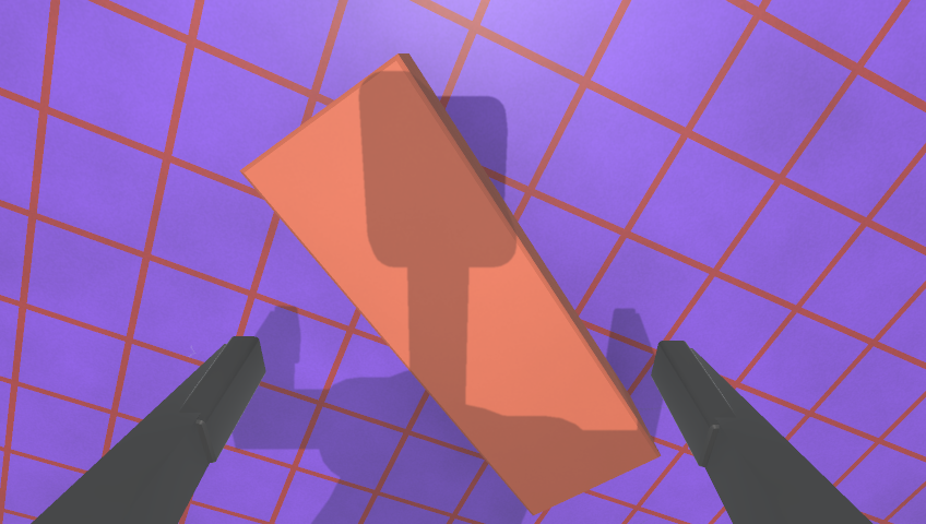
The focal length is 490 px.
- gripper move toward the block at (453, 285) (inches; positive means left and down and forward): (0.1, -0.7, 0.2)
- the spot at pixel (307, 489) left/right of gripper: left
- required lateral move for the spot at pixel (363, 33): left
- lateral gap from the fingertips to the spot at pixel (892, 333) (inches; count left as positive): -5.6
